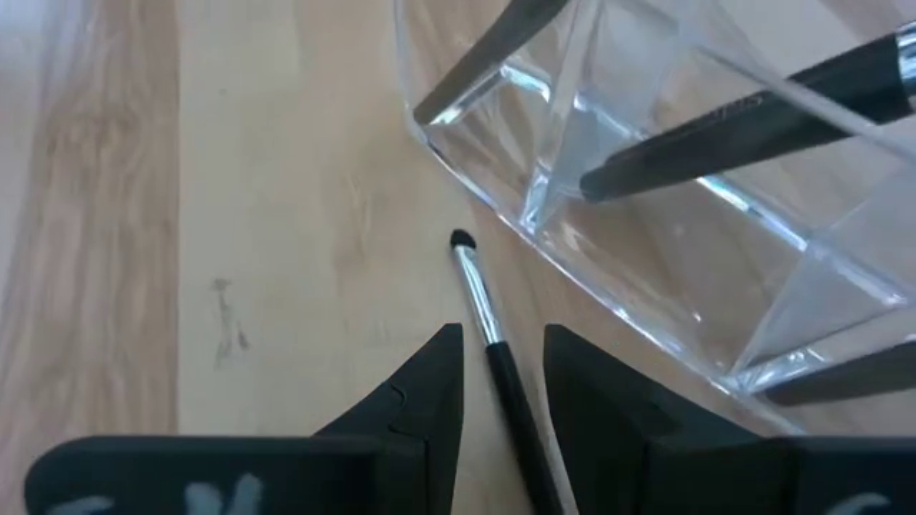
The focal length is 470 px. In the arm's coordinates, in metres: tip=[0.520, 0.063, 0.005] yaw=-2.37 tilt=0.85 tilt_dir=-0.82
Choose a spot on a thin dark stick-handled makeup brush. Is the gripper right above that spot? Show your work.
Thin dark stick-handled makeup brush: at (504, 371)
Spot straight below the gripper: (498, 355)
Offset right in the image ≈ 0.001 m
Offset up in the image ≈ -0.004 m
Image right, in the arm's axes = (cos(yaw), sin(yaw)) = (cos(-2.37), sin(-2.37)) = (-0.717, -0.697)
Image up, in the arm's axes = (-sin(yaw), cos(yaw)) = (0.697, -0.717)
Move = offset right × image right + offset up × image up = 0.001 × (-0.717, -0.697) + (-0.004) × (0.697, -0.717) = (-0.004, 0.002) m
Goal = tip + move = (0.520, 0.063) + (-0.004, 0.002) = (0.516, 0.065) m
Distance to move = √((-0.004)² + 0.002²) = 0.004 m
Lined up (within 0.02 m)? 0.004 < 0.02, so yes
